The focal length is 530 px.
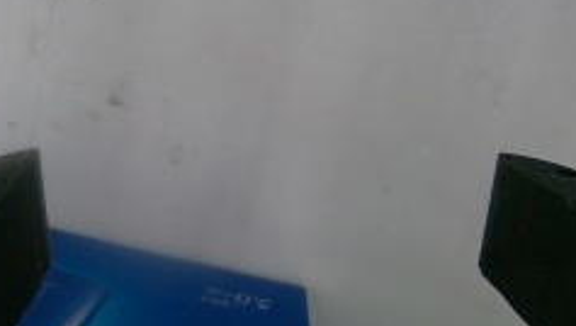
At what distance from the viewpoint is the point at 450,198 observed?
275 millimetres

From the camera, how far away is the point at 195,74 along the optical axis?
25.4 cm

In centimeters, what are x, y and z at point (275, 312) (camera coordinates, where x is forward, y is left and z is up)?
(25.1, 0.7, -7.0)

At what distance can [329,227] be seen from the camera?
0.28 metres

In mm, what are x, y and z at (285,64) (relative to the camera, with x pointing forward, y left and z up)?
(255, 2, 48)

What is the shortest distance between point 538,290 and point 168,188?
0.21 metres

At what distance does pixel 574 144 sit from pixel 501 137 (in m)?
0.03

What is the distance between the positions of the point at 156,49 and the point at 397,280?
17.0 cm

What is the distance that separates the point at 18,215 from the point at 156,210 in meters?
0.19

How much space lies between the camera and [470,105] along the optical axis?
264mm

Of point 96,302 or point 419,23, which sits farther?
point 419,23

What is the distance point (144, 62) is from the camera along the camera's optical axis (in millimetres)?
252

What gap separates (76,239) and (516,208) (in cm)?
23.2

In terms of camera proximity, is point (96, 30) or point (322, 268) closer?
point (96, 30)

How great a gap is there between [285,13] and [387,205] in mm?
108

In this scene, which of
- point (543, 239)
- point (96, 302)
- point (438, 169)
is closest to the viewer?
point (543, 239)

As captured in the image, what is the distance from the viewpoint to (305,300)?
0.27 m

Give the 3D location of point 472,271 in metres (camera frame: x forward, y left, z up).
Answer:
(0.286, -0.092, -0.055)

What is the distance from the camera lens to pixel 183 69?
25.4 cm

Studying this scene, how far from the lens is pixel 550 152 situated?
27.2 cm

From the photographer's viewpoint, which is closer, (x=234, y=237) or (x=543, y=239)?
(x=543, y=239)

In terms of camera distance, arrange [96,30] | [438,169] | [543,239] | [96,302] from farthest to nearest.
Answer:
1. [438,169]
2. [96,30]
3. [96,302]
4. [543,239]

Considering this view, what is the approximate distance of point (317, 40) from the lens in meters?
0.25
